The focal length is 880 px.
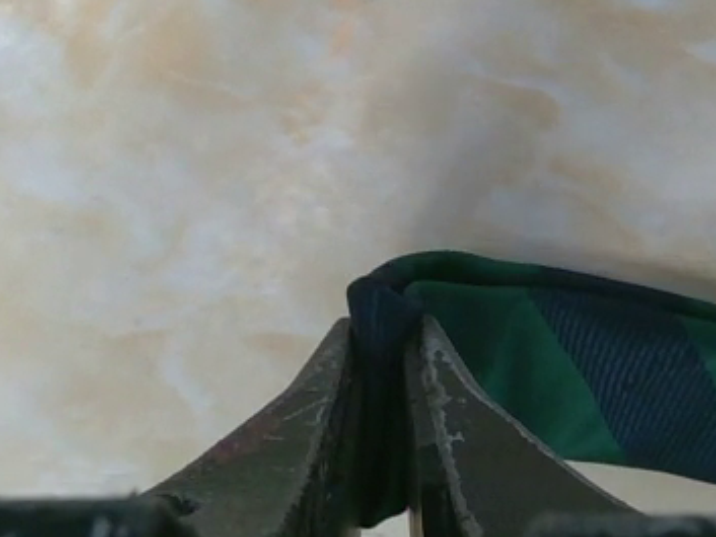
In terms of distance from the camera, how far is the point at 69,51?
17.4cm

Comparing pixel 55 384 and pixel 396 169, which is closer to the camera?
pixel 396 169

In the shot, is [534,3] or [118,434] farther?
[118,434]

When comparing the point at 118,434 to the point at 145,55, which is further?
the point at 118,434

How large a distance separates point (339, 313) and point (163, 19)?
0.068 metres

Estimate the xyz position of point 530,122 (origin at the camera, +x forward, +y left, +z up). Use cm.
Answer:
(16.3, -3.3, 2.8)

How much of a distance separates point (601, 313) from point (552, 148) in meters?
0.032

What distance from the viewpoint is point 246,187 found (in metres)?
0.176

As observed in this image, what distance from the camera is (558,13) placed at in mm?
156

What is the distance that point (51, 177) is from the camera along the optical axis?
7.20 inches

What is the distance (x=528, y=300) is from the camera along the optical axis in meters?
0.168

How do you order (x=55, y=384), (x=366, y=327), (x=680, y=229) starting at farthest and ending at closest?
(x=55, y=384) → (x=680, y=229) → (x=366, y=327)

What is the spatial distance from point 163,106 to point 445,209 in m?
0.059

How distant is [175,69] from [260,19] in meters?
0.020

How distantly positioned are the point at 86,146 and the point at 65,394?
0.184ft

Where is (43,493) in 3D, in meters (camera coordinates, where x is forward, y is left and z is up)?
(0.208, 0.072, -0.051)

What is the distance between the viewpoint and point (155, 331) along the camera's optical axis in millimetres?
190

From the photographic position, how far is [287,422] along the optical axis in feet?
0.326

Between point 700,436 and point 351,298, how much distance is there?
2.79 inches

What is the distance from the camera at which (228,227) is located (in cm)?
18.0

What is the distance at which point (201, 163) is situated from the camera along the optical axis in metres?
0.176

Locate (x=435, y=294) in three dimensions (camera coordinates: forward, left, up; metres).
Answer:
(0.170, -0.015, -0.005)

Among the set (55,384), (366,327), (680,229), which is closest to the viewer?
(366,327)
